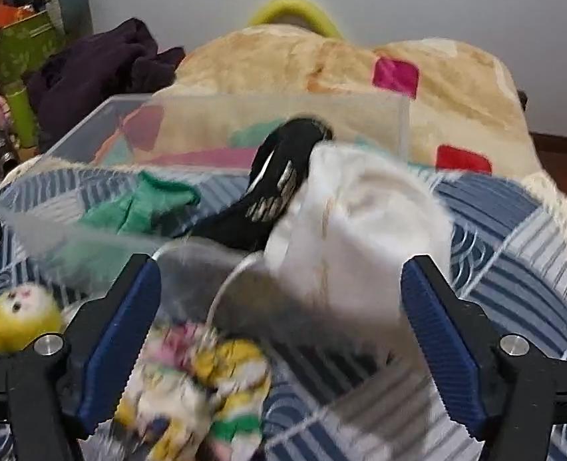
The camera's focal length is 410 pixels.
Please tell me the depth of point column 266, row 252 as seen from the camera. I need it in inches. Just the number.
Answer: 6.8
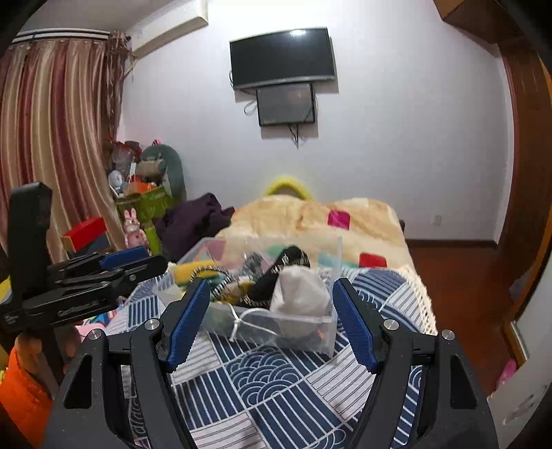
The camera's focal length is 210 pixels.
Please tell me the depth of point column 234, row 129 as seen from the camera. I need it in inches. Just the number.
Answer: 59.3
